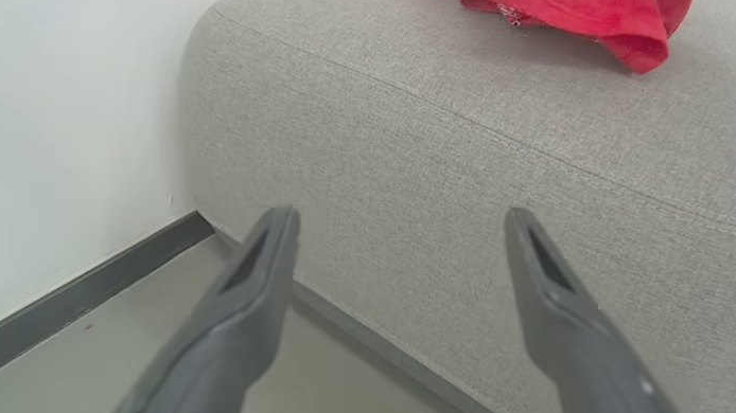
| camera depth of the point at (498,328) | 37.4 centimetres. |
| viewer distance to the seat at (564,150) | 32.5 centimetres. |
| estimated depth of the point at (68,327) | 58.8 centimetres. |
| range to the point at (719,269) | 28.5 centimetres. |
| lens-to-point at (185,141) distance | 52.5 centimetres. |
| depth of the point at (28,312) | 55.6 centimetres. |
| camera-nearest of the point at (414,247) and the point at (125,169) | The point at (414,247). |
